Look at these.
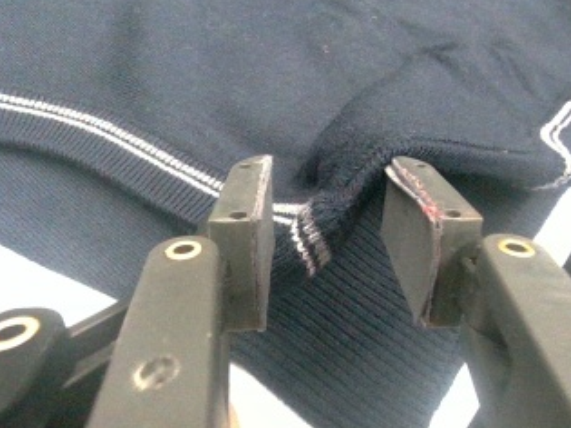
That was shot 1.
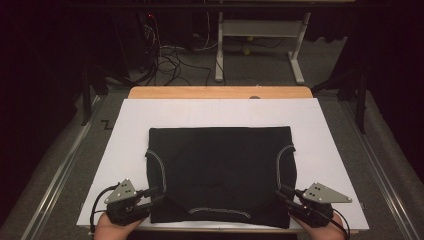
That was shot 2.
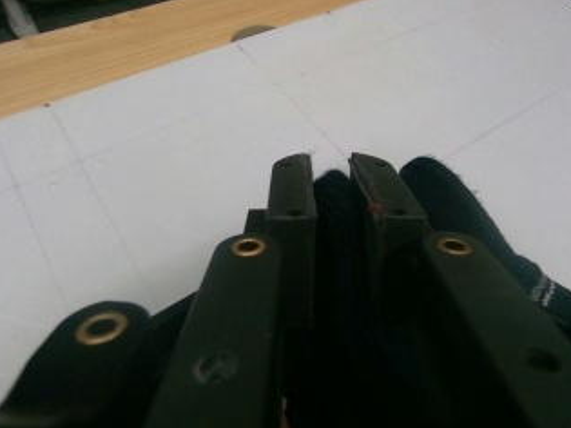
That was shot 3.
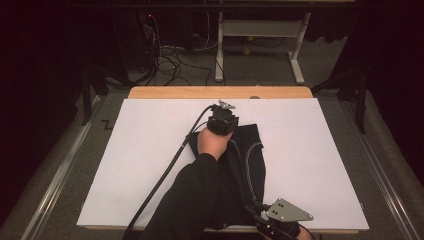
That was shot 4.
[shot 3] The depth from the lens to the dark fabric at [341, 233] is 0.100 metres.
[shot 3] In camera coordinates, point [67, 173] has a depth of 0.202 metres.
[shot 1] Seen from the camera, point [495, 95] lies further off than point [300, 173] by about 0.048 metres.
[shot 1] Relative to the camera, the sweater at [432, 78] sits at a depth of 0.212 metres.
